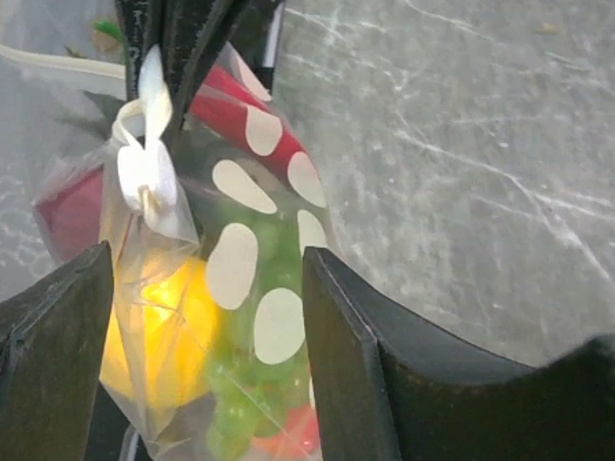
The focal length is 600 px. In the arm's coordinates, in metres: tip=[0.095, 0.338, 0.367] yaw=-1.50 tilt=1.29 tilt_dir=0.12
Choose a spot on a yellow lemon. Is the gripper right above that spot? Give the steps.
Yellow lemon: pixel (182, 313)
Where the gripper would land: (243, 314)
Gap right in the picture ≈ -0.019 m
Gap up in the picture ≈ -0.003 m
Picture right, in the arm's axes = (cos(yaw), sin(yaw)) = (cos(-1.50), sin(-1.50)) = (0.071, -0.997)
Picture up, in the arm's axes = (-sin(yaw), cos(yaw)) = (0.997, 0.071)
Move = gap right · picture right + gap up · picture up = -0.019 · (0.071, -0.997) + (-0.003) · (0.997, 0.071) = (-0.004, 0.019) m
Goal = tip + move = (0.095, 0.338) + (-0.004, 0.019) = (0.091, 0.357) m
Distance to move = √((-0.004)² + 0.019²) = 0.019 m
Lined up (within 0.02 m)? 0.019 < 0.02, so yes
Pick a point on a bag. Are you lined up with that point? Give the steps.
Bag: pixel (205, 209)
Where the gripper would land: (243, 314)
Gap right in the picture ≈ -0.011 m
Gap up in the picture ≈ 0.033 m
Picture right, in the arm's axes = (cos(yaw), sin(yaw)) = (cos(-1.50), sin(-1.50)) = (0.071, -0.997)
Picture up, in the arm's axes = (-sin(yaw), cos(yaw)) = (0.997, 0.071)
Move = gap right · picture right + gap up · picture up = -0.011 · (0.071, -0.997) + 0.033 · (0.997, 0.071) = (0.032, 0.013) m
Goal = tip + move = (0.095, 0.338) + (0.032, 0.013) = (0.127, 0.351) m
Distance to move = √(0.032² + 0.013²) = 0.035 m
Lined up (within 0.02 m)? 0.035 ≥ 0.02, so no
